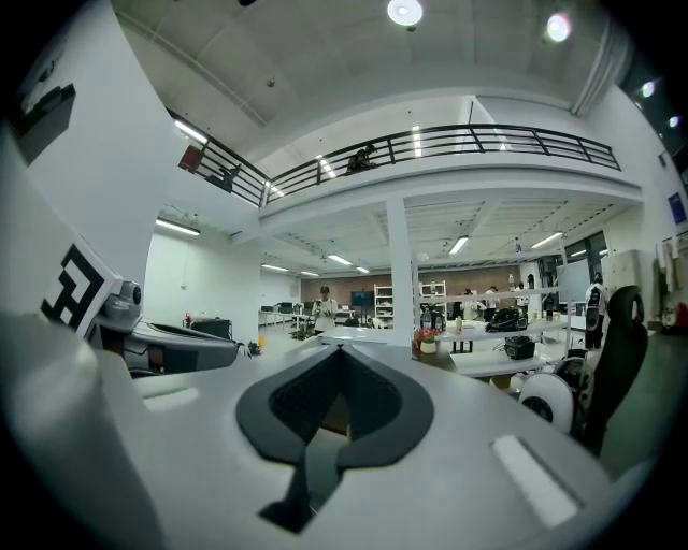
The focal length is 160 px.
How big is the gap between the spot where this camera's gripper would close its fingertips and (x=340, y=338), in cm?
64.3

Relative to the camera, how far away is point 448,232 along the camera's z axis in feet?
10.403

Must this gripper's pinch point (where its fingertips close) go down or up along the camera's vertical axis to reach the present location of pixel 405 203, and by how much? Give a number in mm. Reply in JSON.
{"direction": "up", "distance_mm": 900}

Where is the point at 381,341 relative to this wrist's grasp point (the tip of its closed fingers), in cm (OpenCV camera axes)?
(16.5, 24.0, 54.0)

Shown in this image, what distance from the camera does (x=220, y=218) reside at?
230.8 cm

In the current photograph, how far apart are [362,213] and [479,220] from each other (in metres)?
2.118

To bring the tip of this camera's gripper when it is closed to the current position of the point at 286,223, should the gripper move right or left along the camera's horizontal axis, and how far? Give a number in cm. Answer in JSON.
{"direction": "left", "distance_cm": 89.0}

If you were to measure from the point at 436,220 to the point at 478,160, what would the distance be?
1.492 m

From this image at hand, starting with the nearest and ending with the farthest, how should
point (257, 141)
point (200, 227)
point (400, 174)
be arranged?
point (400, 174)
point (200, 227)
point (257, 141)

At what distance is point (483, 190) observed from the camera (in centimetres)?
138.1

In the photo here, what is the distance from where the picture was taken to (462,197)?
1572mm

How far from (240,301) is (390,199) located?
385.8 cm

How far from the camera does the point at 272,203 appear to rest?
2520 millimetres

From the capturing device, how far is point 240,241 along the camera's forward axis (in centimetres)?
321.9

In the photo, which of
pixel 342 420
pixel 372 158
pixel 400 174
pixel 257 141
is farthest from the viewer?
pixel 257 141

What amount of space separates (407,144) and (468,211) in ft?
4.879

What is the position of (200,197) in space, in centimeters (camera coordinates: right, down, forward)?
(-217.9, -113.9, 186.6)

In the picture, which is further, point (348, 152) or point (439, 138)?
point (348, 152)

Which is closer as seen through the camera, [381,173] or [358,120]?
[381,173]

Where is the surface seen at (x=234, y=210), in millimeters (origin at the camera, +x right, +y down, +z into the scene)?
(-1851, -1054, 2369)

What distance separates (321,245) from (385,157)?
269.7cm

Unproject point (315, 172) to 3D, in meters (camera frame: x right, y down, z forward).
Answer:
(-0.516, -1.827, 2.687)

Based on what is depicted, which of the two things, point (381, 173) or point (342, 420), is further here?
point (381, 173)

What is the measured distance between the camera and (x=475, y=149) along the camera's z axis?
61.37 inches

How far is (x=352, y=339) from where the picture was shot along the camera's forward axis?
2.216 ft

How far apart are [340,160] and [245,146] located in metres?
3.042

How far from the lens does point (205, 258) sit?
2797mm
